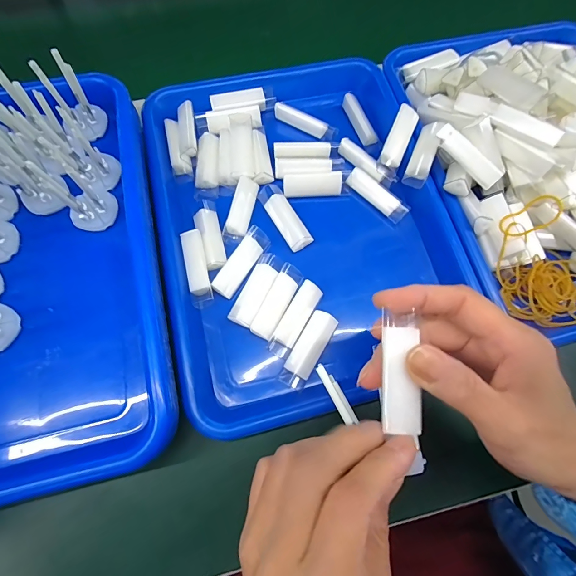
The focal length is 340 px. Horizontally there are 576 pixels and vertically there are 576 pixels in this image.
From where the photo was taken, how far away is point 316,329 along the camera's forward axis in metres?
0.279

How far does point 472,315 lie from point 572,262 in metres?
0.200

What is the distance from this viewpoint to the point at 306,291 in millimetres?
288

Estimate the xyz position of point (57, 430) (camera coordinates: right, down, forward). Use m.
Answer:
(-0.163, 0.101, 0.242)

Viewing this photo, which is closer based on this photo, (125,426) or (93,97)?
(125,426)

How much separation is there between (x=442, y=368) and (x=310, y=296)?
0.439 ft

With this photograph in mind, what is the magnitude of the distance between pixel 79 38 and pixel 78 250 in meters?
1.120

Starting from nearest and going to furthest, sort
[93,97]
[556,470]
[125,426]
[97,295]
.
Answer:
[556,470]
[125,426]
[97,295]
[93,97]

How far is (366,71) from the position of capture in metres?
0.356

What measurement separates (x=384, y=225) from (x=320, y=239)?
0.065 metres

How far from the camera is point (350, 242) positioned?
12.76 inches

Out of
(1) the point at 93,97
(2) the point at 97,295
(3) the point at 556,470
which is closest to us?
(3) the point at 556,470

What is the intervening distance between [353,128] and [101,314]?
299mm

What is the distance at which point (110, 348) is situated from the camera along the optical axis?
10.39 inches

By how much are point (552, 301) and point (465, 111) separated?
7.30 inches

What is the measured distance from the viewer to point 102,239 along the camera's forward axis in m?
0.291

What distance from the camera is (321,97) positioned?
1.222 ft

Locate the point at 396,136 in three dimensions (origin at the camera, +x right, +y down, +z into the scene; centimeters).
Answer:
(9.9, -13.8, 31.4)

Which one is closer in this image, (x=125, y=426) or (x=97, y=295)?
(x=125, y=426)

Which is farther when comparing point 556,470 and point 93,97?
point 93,97

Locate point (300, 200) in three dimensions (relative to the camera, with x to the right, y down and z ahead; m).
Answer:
(0.011, -0.083, 0.325)

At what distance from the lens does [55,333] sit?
0.867 feet

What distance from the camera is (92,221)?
0.284 m
